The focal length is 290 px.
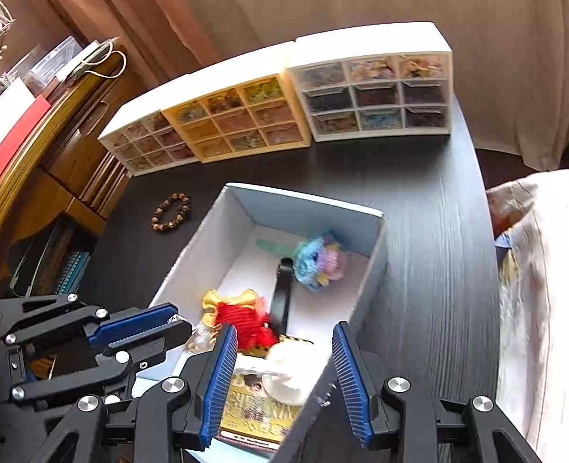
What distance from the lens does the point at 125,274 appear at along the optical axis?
1.251ft

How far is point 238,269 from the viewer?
308mm

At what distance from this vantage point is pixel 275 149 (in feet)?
1.296

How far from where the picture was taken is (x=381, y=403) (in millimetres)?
69

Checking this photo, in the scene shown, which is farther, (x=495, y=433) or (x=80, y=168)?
(x=80, y=168)

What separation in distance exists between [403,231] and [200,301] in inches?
8.49

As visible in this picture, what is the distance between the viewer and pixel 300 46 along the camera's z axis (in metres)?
0.312

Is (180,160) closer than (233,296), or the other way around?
(233,296)

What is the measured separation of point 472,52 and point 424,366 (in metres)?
0.893

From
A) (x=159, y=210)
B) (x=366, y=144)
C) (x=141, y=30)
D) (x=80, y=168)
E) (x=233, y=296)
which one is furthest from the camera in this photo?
(x=141, y=30)

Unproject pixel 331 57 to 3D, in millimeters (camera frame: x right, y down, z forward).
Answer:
(50, -189, 272)

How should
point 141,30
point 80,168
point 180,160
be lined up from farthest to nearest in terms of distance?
1. point 141,30
2. point 80,168
3. point 180,160

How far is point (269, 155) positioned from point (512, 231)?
0.369 metres

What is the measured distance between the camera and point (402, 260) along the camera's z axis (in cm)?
25.1

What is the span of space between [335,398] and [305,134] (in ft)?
0.998

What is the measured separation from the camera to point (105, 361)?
0.116 metres

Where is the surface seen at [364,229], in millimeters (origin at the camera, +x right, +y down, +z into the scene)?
(64, -2, 228)

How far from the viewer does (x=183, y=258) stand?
10.18 inches

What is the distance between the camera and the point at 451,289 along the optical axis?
22.0cm

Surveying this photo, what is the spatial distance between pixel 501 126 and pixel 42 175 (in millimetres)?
1348

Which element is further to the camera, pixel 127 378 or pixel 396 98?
pixel 396 98

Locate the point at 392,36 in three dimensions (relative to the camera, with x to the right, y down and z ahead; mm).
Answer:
(122, -227, 263)

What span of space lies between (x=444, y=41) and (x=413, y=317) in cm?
28.8
